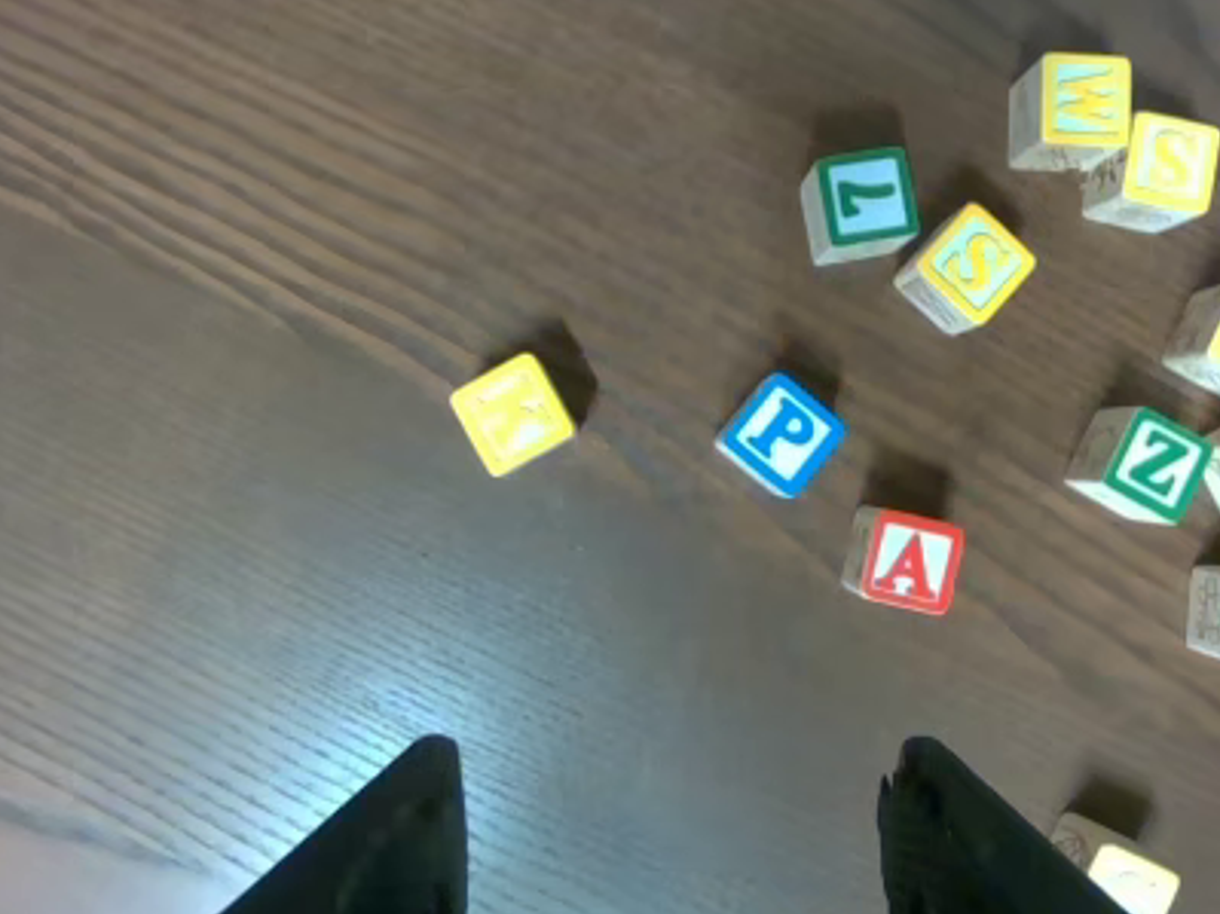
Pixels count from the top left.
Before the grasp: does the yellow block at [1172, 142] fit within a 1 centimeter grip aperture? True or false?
false
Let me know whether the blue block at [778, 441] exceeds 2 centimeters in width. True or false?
true
